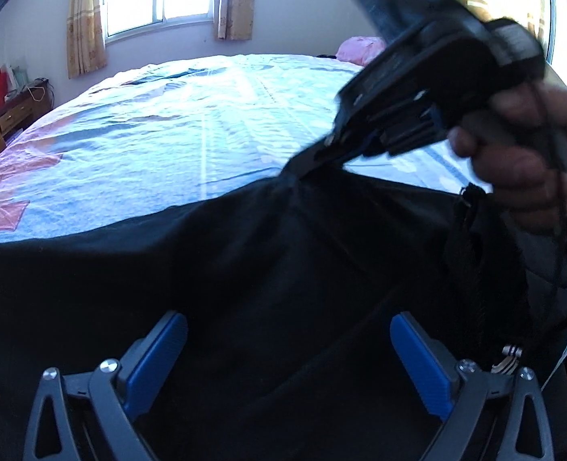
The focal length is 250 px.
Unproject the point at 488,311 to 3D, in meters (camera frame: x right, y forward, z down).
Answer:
(0.126, 0.107, 0.048)

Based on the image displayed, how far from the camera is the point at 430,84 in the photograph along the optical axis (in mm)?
77

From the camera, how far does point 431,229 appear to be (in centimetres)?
15.5

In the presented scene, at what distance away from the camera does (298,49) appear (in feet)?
5.932

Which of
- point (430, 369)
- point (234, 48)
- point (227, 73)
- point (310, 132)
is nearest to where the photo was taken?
point (430, 369)

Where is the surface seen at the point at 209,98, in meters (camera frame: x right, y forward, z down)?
(-0.126, 0.364, -0.225)

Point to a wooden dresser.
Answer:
(1, 124)

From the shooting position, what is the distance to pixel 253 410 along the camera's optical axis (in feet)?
0.262

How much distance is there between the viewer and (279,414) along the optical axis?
80 millimetres

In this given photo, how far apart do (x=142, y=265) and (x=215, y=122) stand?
9.19 inches

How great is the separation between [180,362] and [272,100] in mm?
388

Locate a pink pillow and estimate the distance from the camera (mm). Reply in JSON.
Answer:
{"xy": [359, 46], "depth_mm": 1051}

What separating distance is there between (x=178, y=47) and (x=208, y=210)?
2.217 m

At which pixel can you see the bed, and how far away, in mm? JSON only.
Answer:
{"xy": [213, 128], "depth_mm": 268}

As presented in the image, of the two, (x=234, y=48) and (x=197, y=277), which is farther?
(x=234, y=48)

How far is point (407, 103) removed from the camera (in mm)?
91

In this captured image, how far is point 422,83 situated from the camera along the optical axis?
7.8cm

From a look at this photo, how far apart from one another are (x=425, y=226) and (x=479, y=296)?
64mm

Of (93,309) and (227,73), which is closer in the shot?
(93,309)

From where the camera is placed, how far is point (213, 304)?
0.107 m
